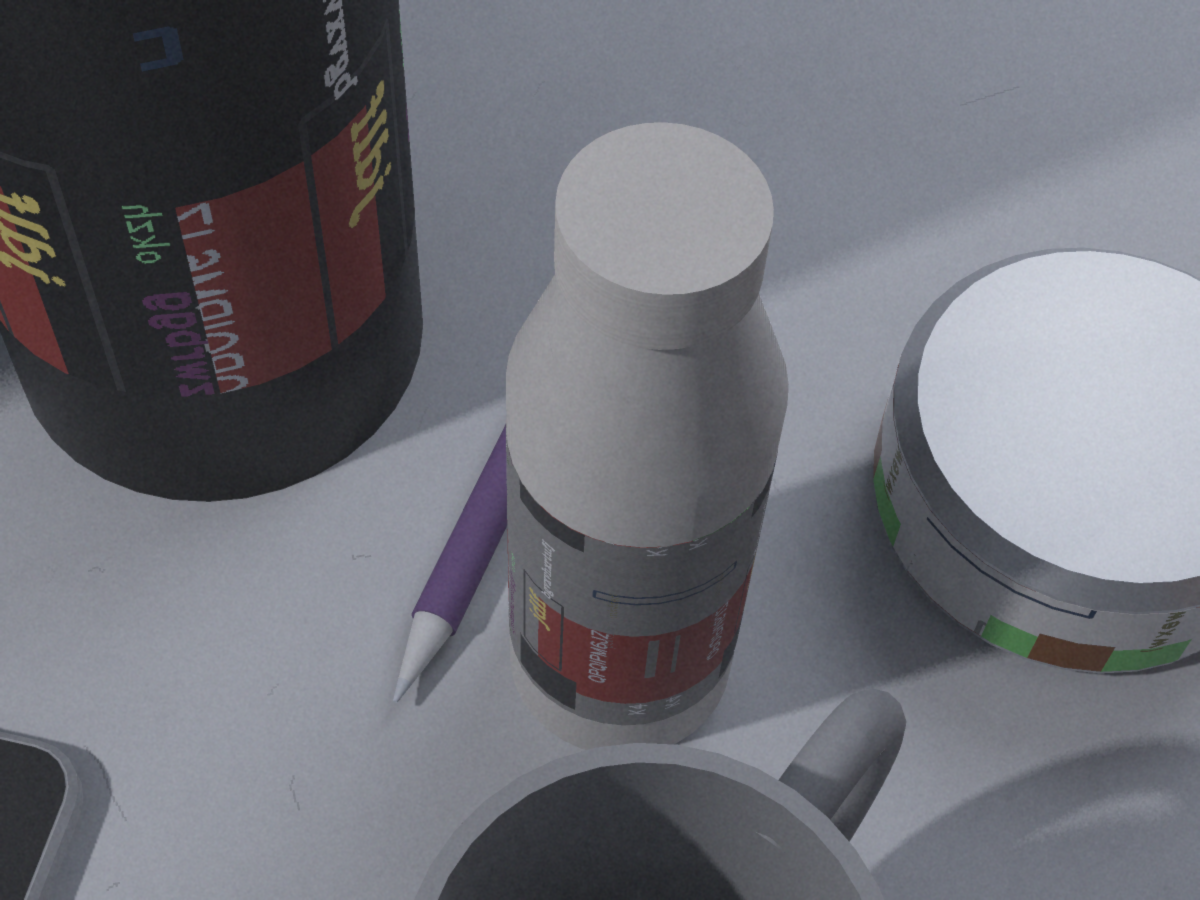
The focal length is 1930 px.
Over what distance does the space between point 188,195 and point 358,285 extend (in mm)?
54

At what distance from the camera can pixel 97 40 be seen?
28.5cm

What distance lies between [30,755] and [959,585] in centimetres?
18.0

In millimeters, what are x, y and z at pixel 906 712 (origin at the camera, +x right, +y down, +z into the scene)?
(60, 52, 381)

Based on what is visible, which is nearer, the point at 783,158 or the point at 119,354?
the point at 119,354

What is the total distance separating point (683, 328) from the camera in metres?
0.264

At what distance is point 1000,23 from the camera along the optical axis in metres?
0.479

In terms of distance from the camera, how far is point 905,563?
0.391 m

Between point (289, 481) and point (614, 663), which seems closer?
point (614, 663)

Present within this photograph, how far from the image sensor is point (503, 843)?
0.281 meters

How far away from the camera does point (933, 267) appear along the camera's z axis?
0.438 meters

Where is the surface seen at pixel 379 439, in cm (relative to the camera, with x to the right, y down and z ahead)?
(-4.7, -0.2, 41.0)

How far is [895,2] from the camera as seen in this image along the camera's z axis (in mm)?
481

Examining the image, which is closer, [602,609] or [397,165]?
[602,609]

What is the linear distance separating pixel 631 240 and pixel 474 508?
0.455 feet

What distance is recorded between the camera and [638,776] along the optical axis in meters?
0.280

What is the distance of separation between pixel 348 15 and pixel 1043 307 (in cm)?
15.8
